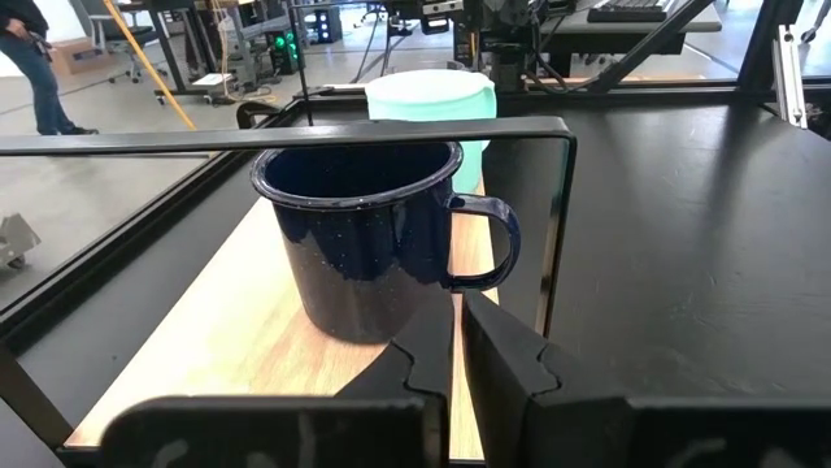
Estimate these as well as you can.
gripper axis vs the turquoise mug at (x=431, y=96): inside 0.95 inches? True or false?
false
Where does the navy mug at (x=370, y=241) sit laterally compared with the fingertips, in inches?
1.3 to the left
Forward gap along the approach axis between gripper tips and the navy mug at (x=370, y=241), in inches? Just the number.
3.5
I need the approach-axis distance from the fingertips to the turquoise mug at (x=431, y=96). Measure in inches. Just the number.
8.3
